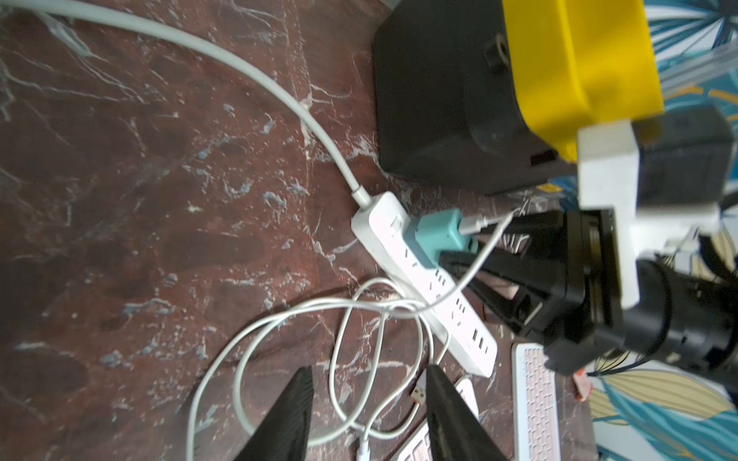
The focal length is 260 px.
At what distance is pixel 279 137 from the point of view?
19.1cm

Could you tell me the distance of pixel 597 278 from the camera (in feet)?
0.507

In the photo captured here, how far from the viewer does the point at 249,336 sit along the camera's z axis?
161 mm

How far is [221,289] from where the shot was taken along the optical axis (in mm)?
155

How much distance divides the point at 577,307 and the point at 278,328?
0.615ft

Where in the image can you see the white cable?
[279,319]

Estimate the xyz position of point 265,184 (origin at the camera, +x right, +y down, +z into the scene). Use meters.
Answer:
(-0.071, -0.029, 0.180)

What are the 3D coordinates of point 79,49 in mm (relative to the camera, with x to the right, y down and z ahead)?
(-146, -85, 130)

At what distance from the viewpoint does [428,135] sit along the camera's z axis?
7.88 inches

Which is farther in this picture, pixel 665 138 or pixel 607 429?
pixel 607 429

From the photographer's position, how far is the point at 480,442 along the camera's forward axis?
0.061 meters

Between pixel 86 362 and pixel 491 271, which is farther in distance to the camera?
pixel 491 271

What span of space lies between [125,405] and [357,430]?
14.8 cm

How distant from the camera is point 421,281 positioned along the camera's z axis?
0.761 ft

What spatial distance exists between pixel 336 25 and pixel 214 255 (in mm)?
221

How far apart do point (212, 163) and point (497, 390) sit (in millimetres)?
391

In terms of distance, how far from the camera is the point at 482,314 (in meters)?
0.336

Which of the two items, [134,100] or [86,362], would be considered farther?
[134,100]
